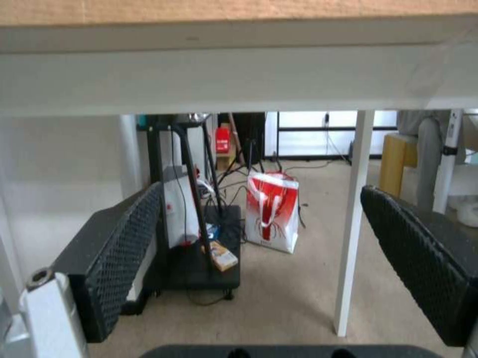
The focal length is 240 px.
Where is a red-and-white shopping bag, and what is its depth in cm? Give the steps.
Pixel: (273, 192)
Edge pixels: (246, 211), (297, 213)
Span in the image = √((297 − 246)² + (213 − 211)²) = 51 px
Actual span ≈ 29.0 cm
Depth = focal length × actual span ÷ span in the image = 240 × 29.0 ÷ 51 = 136.5 cm
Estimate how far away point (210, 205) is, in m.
1.64
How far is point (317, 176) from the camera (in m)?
2.45
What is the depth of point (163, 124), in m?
0.95
